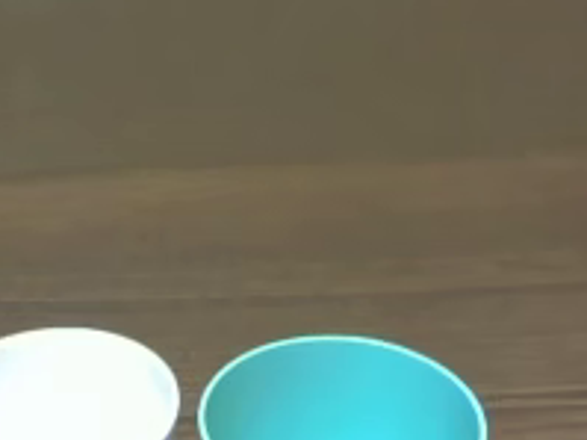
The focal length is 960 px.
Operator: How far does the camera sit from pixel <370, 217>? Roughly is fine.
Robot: 0.58 m.
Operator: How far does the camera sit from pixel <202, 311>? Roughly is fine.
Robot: 0.48 m.
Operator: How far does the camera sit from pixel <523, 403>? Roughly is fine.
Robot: 0.43 m.
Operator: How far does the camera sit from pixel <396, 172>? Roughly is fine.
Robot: 0.63 m.
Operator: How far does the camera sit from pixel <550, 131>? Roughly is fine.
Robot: 0.66 m.
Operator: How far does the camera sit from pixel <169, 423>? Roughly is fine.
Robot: 0.27 m.
